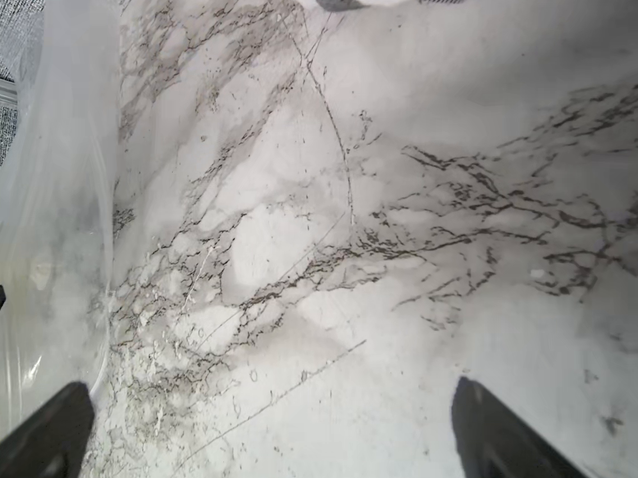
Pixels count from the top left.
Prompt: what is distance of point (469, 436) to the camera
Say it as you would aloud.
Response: Ten centimetres

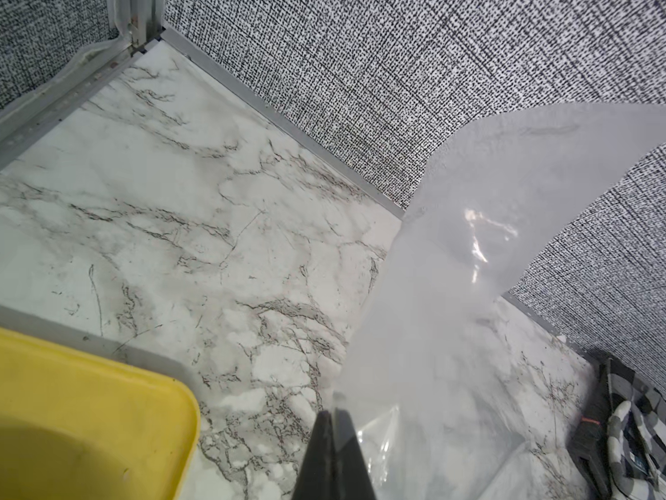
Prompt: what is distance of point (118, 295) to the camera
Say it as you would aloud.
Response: Twenty-three centimetres

